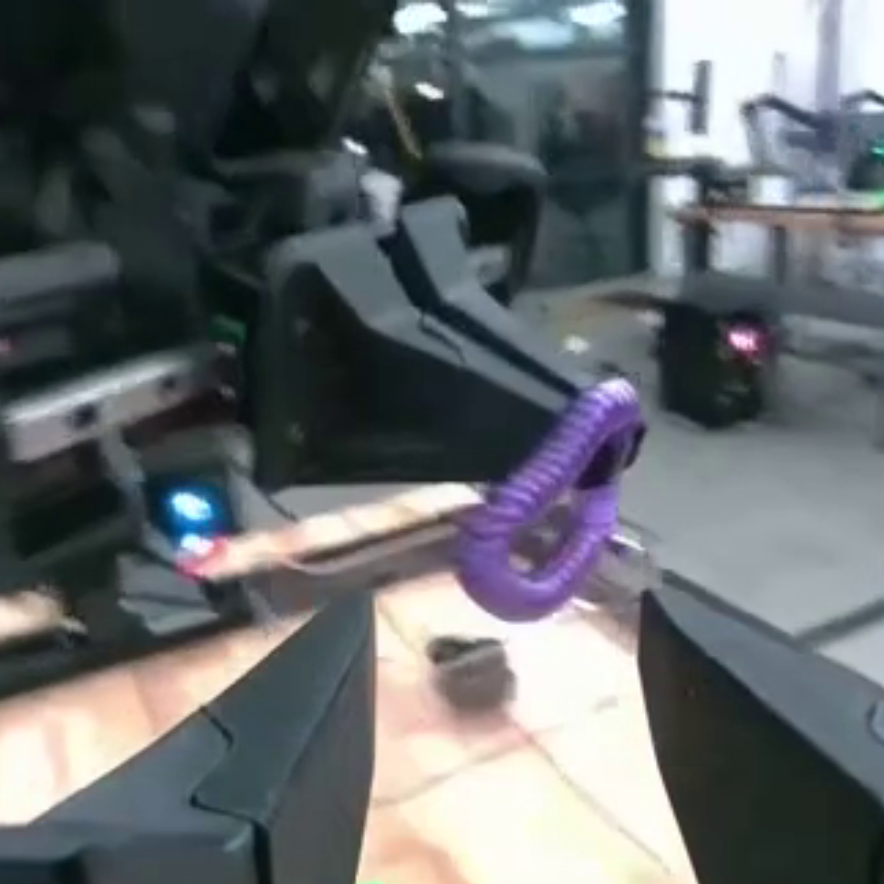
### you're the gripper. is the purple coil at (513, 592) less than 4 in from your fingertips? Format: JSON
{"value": true}

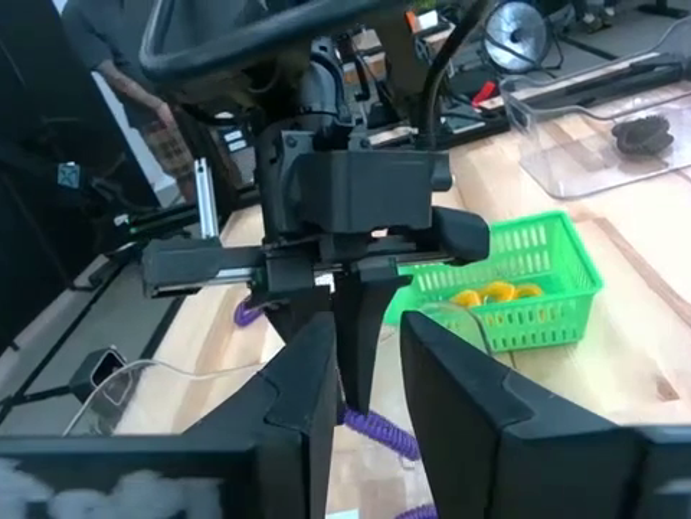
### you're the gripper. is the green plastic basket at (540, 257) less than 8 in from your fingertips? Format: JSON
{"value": false}

